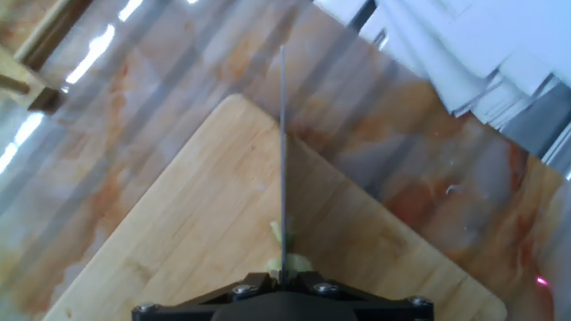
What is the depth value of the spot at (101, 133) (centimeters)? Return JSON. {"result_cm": 30.1}
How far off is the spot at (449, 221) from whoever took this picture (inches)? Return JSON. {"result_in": 11.5}
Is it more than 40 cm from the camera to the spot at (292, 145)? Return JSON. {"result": false}
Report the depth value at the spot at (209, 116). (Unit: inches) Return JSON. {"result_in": 11.1}
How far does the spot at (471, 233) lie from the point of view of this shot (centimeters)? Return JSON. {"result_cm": 29.0}
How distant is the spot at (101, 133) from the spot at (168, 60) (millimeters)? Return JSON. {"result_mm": 69}
